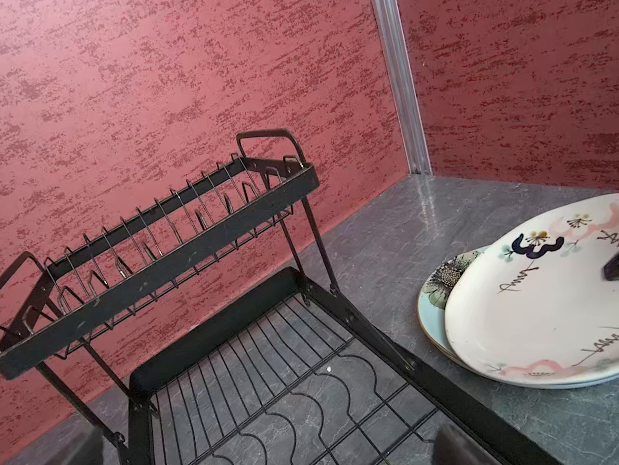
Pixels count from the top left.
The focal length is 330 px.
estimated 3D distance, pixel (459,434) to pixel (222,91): 60 cm.
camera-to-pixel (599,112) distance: 56 cm.
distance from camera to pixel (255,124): 63 cm.
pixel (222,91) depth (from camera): 58 cm.
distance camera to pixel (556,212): 38 cm.
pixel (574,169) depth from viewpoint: 62 cm.
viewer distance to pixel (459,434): 9 cm.
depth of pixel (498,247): 41 cm.
